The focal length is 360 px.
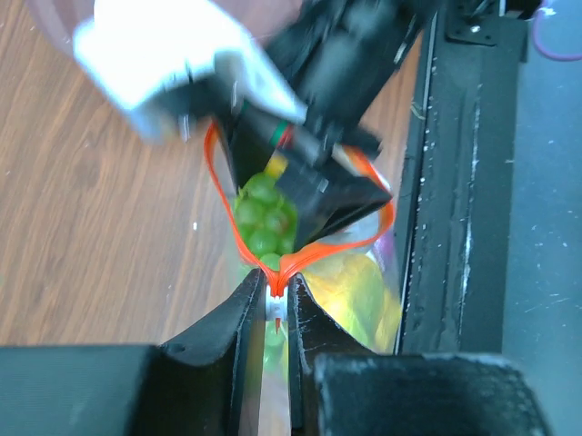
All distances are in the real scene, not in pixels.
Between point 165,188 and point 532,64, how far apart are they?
49.7 cm

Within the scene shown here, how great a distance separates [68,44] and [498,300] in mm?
525

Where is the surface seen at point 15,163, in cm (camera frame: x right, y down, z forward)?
(-33.4, -6.8, 41.6)

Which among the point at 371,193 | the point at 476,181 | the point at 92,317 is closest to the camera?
the point at 371,193

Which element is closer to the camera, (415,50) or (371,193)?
(371,193)

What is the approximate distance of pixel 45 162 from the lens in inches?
16.43

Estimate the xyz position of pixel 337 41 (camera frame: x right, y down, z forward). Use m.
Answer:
(0.019, -0.082, 0.161)

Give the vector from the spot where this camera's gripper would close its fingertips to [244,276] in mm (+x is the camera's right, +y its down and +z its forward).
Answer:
(-51, 38, 250)

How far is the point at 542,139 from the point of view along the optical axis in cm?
44.0

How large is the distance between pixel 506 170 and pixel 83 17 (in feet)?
1.785

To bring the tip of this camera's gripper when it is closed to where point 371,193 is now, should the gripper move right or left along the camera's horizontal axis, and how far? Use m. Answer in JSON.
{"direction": "right", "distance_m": 0.051}

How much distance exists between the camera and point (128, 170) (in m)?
0.419

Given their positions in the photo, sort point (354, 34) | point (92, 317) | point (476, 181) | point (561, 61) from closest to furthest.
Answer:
point (354, 34), point (92, 317), point (476, 181), point (561, 61)

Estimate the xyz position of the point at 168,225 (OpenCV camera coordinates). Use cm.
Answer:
(-14.7, 0.5, 40.7)

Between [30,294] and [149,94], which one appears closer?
[149,94]

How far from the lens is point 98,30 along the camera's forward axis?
110 millimetres

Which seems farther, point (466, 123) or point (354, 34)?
point (466, 123)

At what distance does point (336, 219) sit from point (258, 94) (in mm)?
87

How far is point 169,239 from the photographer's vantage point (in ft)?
1.324

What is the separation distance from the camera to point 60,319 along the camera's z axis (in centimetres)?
38.1

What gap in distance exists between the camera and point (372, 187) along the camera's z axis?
0.202m

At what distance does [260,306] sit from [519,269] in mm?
394

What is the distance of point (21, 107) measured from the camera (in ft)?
1.414

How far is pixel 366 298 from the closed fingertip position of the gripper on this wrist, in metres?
0.096

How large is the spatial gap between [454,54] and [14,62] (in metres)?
0.566

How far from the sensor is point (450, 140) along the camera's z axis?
1.438 feet

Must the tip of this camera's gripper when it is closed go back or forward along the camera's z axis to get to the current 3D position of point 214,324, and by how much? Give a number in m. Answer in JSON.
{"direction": "back", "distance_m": 0.059}
